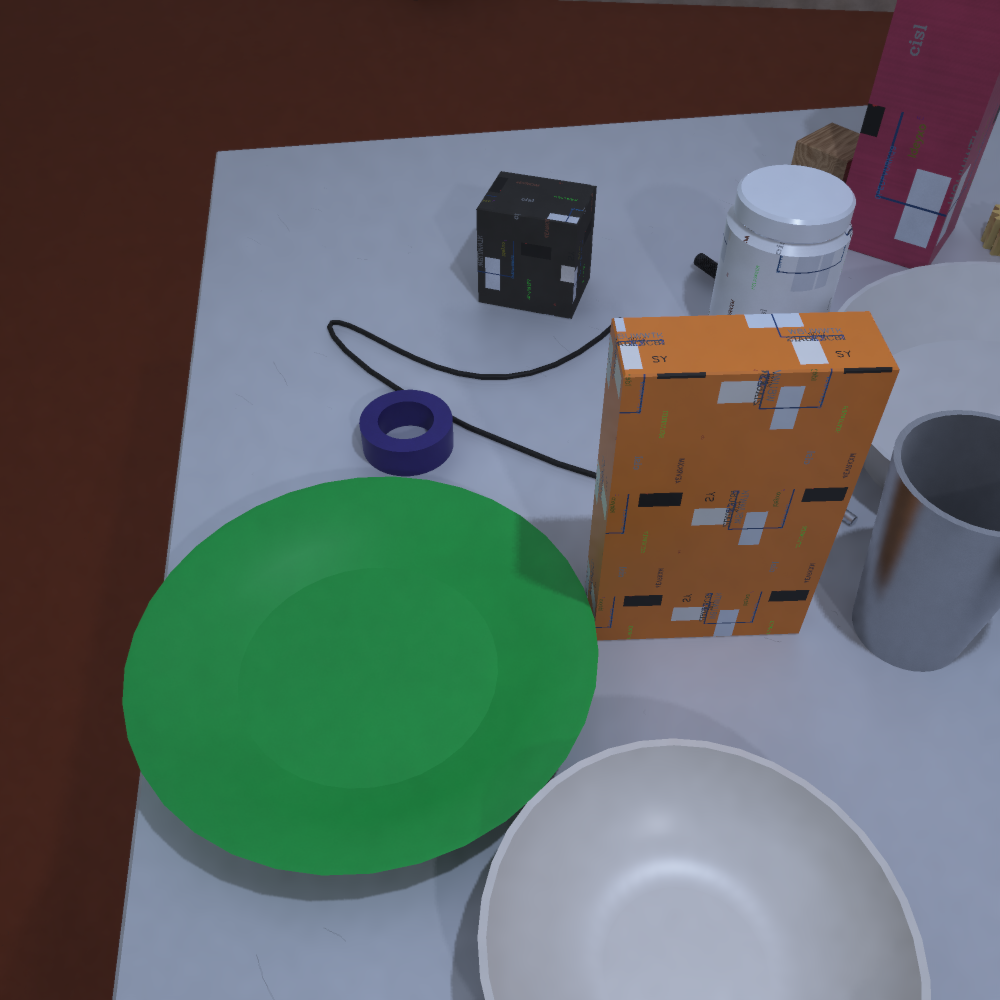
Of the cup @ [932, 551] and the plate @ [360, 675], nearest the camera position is the cup.
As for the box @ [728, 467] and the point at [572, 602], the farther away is the point at [572, 602].
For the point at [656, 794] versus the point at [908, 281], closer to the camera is the point at [656, 794].
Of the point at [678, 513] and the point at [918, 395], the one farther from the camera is the point at [918, 395].
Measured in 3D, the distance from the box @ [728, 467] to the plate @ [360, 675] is 19 centimeters.
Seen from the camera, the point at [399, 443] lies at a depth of 53 centimeters.
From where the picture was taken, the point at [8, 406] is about 163 centimeters away.
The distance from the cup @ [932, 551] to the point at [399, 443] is 28 centimeters.
